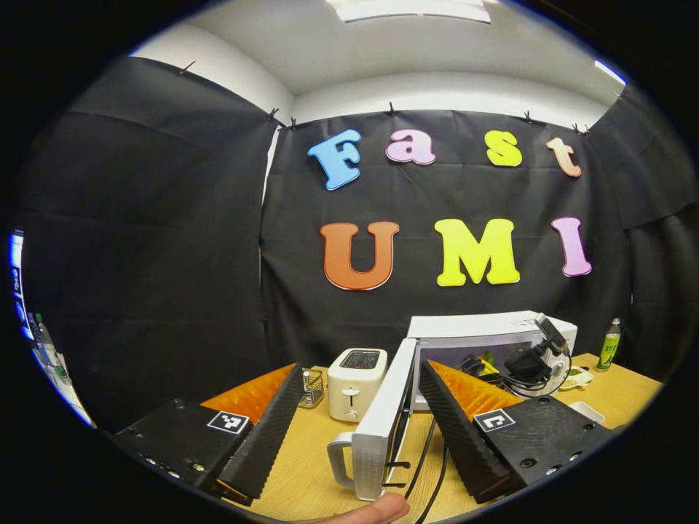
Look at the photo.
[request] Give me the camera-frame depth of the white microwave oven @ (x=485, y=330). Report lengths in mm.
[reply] approximately 419 mm
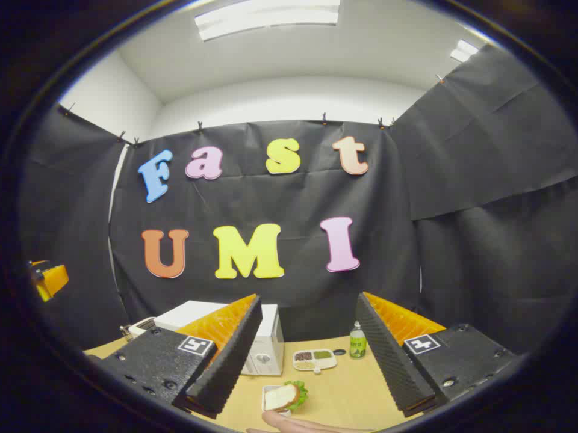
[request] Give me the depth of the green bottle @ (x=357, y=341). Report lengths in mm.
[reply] approximately 505 mm
